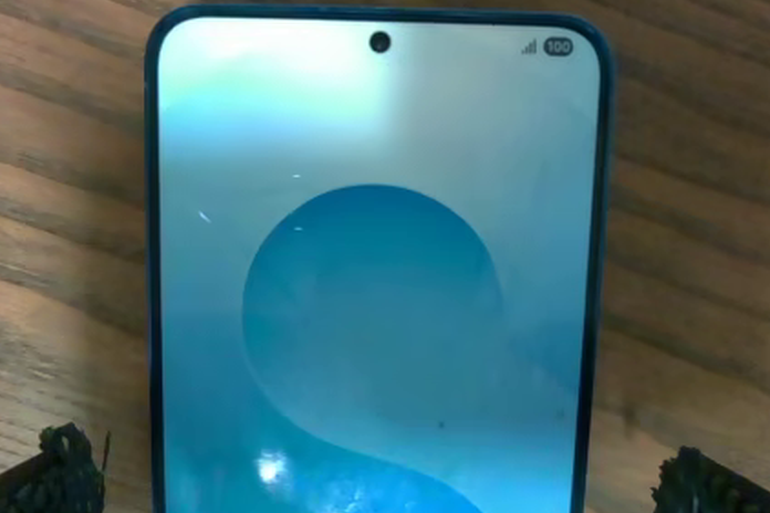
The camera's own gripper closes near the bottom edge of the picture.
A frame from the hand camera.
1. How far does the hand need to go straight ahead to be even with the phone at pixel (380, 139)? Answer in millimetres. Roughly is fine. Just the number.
23
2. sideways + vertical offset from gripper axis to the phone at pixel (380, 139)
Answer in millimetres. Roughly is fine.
1 right; 51 up
